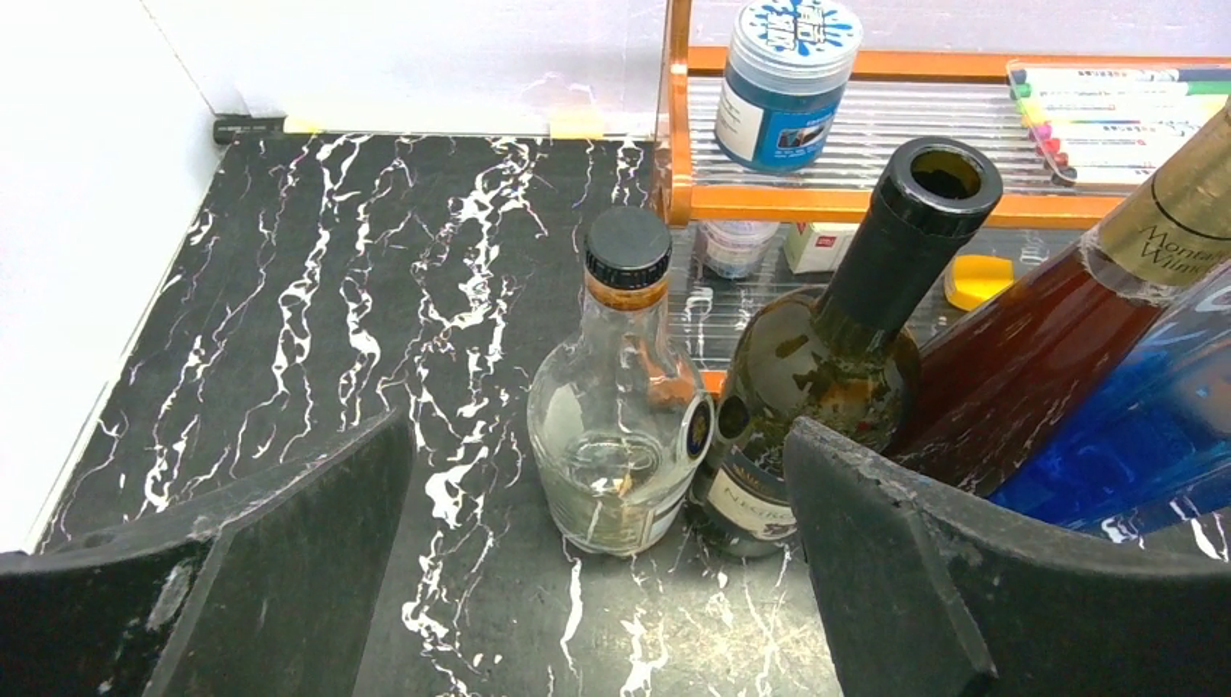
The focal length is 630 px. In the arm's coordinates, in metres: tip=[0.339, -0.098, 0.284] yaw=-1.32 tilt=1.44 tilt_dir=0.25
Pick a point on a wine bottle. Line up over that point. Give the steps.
Wine bottle: pixel (1019, 362)
Spot straight below the gripper: (590, 621)
Offset right in the picture ≈ 0.158 m
Offset up in the picture ≈ 0.057 m
Picture right, in the arm's axes = (cos(yaw), sin(yaw)) = (cos(-1.32), sin(-1.32)) = (0.248, -0.969)
Picture up, in the arm's axes = (-sin(yaw), cos(yaw)) = (0.969, 0.248)
Move = offset right · picture right + offset up · picture up = 0.158 · (0.248, -0.969) + 0.057 · (0.969, 0.248) = (0.094, -0.139) m
New position = tip + move = (0.339, -0.098) + (0.094, -0.139) = (0.433, -0.237) m
Distance to move = √(0.094² + (-0.139)²) = 0.168 m
Lined up already (within 0.02 m)? 0.168 ≥ 0.02, so no
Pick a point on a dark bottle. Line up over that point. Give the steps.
Dark bottle: pixel (826, 355)
Spot straight below the gripper: (590, 621)
Offset right in the picture ≈ 0.084 m
Offset up in the picture ≈ 0.058 m
Picture right, in the arm's axes = (cos(yaw), sin(yaw)) = (cos(-1.32), sin(-1.32)) = (0.248, -0.969)
Picture up, in the arm's axes = (-sin(yaw), cos(yaw)) = (0.969, 0.248)
Move = offset right · picture right + offset up · picture up = 0.084 · (0.248, -0.969) + 0.058 · (0.969, 0.248) = (0.077, -0.067) m
New position = tip + move = (0.339, -0.098) + (0.077, -0.067) = (0.416, -0.165) m
Distance to move = √(0.077² + (-0.067)²) = 0.102 m
Lined up already (within 0.02 m)? 0.102 ≥ 0.02, so no
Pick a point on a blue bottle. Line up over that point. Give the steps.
Blue bottle: pixel (1130, 472)
Spot straight below the gripper: (590, 621)
Offset right in the picture ≈ 0.219 m
Offset up in the picture ≈ 0.030 m
Picture right, in the arm's axes = (cos(yaw), sin(yaw)) = (cos(-1.32), sin(-1.32)) = (0.248, -0.969)
Picture up, in the arm's axes = (-sin(yaw), cos(yaw)) = (0.969, 0.248)
Move = offset right · picture right + offset up · picture up = 0.219 · (0.248, -0.969) + 0.030 · (0.969, 0.248) = (0.083, -0.205) m
New position = tip + move = (0.339, -0.098) + (0.083, -0.205) = (0.422, -0.303) m
Distance to move = √(0.083² + (-0.205)²) = 0.221 m
Lined up already (within 0.02 m)? 0.221 ≥ 0.02, so no
